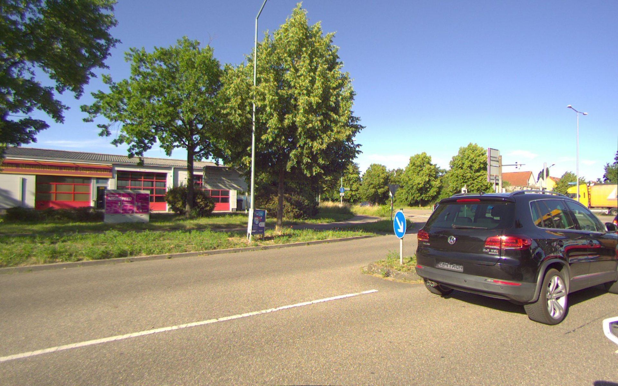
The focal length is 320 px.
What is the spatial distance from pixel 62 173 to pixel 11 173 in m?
2.97

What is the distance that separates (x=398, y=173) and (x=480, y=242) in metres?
70.0

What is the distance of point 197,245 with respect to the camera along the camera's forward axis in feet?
32.6

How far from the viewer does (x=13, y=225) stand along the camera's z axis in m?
13.6

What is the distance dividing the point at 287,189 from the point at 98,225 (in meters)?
11.7

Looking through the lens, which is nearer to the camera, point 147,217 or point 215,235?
point 215,235

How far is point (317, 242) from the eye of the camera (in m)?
12.3

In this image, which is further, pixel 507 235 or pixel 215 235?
pixel 215 235

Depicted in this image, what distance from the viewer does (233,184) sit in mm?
23100

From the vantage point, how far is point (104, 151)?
3287cm

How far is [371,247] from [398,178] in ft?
237

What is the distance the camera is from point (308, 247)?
10708 millimetres

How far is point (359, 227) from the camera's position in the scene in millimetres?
19008

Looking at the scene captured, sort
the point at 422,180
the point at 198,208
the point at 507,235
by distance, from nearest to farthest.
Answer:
the point at 507,235 → the point at 198,208 → the point at 422,180

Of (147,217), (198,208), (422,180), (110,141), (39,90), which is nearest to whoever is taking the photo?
(39,90)

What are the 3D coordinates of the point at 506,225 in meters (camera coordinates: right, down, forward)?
(2.47, 0.37, 4.00)

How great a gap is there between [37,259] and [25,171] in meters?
22.1

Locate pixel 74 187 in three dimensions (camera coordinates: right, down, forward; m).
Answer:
(-19.14, -0.66, 25.64)

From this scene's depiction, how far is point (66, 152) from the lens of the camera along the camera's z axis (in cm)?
2778

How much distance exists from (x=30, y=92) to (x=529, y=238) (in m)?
11.9

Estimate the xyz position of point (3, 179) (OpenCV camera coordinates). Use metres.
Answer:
(-22.48, -1.16, 23.15)

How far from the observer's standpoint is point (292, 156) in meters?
12.3

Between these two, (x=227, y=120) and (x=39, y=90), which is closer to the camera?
(x=39, y=90)
